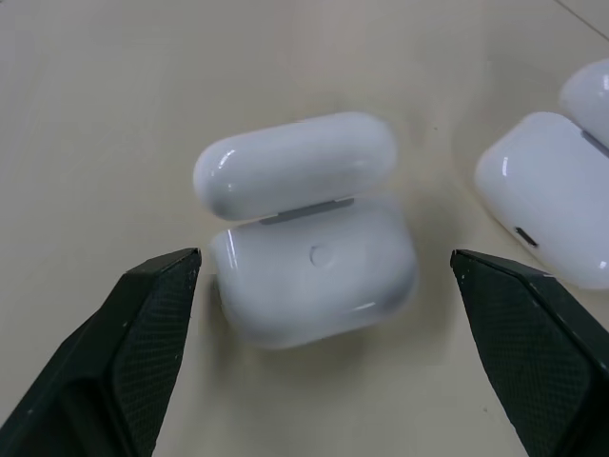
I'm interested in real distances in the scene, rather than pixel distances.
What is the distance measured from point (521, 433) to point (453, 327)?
0.118 ft

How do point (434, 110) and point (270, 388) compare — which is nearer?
point (270, 388)

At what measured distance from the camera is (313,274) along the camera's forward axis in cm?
9.5

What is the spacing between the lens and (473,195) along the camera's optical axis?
0.125 meters

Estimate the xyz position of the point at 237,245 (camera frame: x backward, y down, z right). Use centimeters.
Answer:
(-9.8, 0.4, -1.7)

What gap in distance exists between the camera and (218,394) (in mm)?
100

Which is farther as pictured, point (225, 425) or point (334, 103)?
point (334, 103)

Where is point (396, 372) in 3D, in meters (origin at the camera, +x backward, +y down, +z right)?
(-0.100, 0.038, 0.025)

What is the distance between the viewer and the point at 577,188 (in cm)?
11.0

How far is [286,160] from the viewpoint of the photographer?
87mm

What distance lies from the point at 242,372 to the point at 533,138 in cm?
11.1

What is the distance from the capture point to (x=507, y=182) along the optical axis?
11.8 centimetres

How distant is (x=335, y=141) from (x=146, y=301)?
0.053m

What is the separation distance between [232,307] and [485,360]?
61 millimetres

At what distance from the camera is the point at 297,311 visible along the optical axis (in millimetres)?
93

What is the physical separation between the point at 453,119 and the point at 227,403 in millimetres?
121

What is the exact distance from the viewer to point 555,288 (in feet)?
0.228

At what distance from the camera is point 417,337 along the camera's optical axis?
0.103 meters

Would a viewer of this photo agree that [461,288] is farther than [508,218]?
No

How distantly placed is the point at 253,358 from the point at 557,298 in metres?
0.073

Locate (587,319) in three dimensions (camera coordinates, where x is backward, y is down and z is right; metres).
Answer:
(-0.063, 0.015, 0.049)
